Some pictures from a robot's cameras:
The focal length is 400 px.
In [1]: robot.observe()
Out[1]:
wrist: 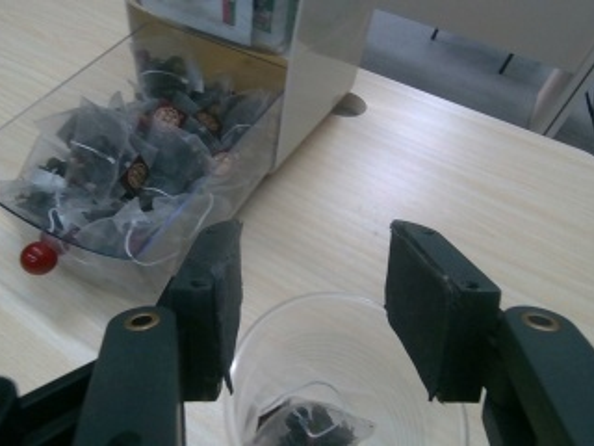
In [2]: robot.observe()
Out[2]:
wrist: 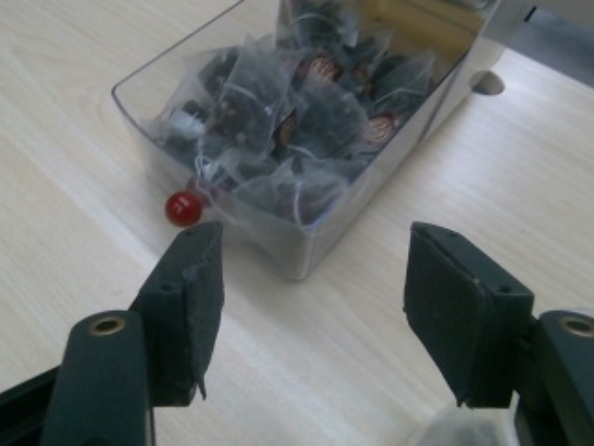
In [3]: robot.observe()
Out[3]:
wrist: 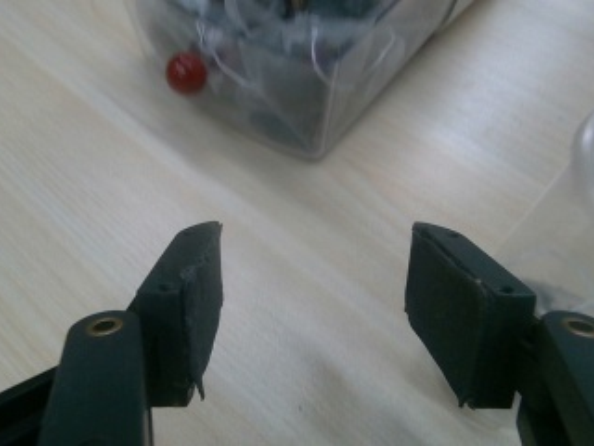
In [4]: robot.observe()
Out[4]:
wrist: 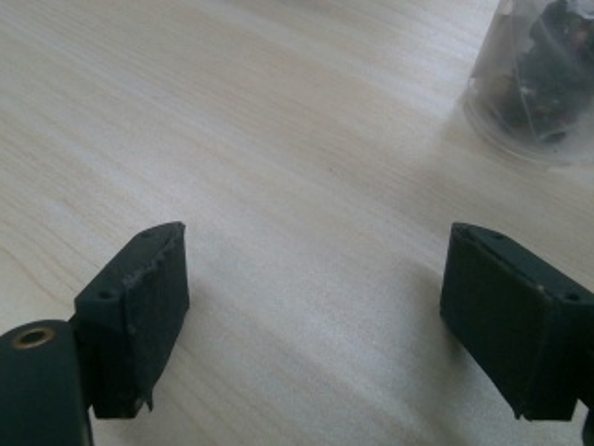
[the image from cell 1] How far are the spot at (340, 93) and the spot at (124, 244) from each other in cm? Around 24.1 cm
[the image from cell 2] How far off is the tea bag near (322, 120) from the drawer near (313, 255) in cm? Around 7.9 cm
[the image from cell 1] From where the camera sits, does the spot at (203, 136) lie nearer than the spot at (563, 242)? Yep
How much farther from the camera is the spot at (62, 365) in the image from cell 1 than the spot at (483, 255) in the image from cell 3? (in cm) 11.5 cm
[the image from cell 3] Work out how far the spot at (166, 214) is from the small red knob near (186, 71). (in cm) Around 6.0 cm
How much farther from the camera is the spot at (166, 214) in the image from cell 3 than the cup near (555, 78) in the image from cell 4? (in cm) 5.4 cm
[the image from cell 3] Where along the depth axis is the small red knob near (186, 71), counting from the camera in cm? Around 16.3 cm
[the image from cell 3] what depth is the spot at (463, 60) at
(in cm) Around 25.4 cm
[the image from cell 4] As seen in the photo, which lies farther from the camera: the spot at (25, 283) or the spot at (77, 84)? The spot at (77, 84)
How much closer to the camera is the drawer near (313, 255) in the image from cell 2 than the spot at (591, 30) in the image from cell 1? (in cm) 105.4 cm
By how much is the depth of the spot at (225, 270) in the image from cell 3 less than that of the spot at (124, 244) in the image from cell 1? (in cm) 2.8 cm
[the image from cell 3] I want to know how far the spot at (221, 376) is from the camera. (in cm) Around 13.9 cm
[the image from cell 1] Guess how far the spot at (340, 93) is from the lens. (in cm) Around 35.6 cm
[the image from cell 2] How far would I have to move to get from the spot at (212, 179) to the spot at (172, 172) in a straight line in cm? Around 2.0 cm
